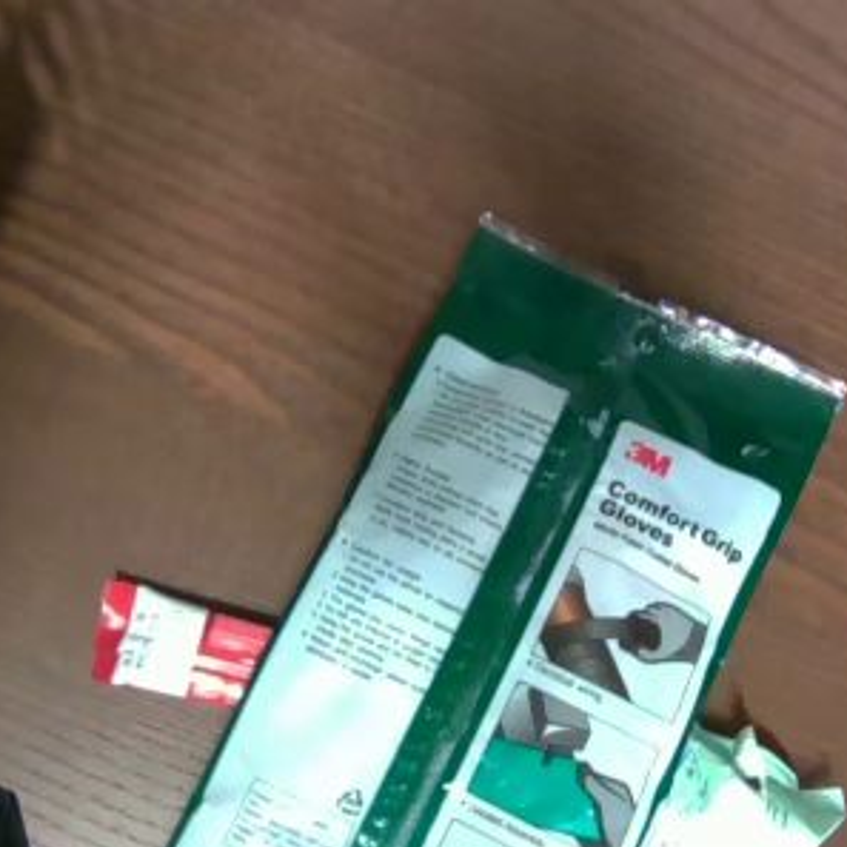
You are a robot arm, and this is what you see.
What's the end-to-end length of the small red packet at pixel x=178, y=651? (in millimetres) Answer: 53 millimetres
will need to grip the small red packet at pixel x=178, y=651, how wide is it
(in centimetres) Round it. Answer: 3 centimetres
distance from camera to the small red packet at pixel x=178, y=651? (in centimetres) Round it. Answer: 30 centimetres
